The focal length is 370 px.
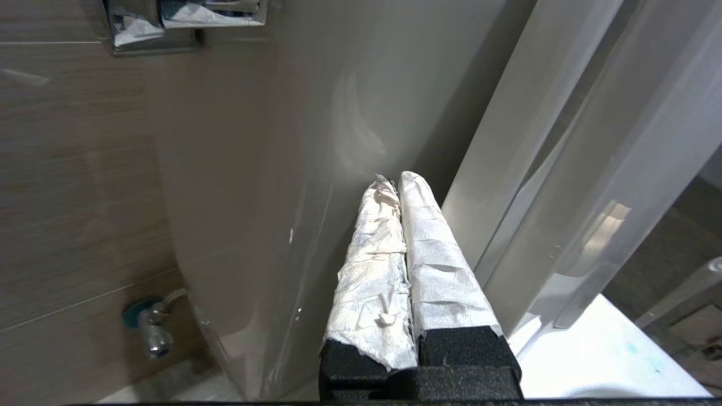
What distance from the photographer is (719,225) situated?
0.58m

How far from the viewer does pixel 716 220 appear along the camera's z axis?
1.911ft

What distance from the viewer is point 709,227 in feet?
1.94

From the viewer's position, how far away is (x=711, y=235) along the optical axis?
591mm

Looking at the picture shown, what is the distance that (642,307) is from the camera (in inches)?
27.20

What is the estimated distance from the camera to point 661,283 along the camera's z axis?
2.174ft

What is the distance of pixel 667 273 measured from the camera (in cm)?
64.9

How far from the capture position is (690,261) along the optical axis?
0.62 metres
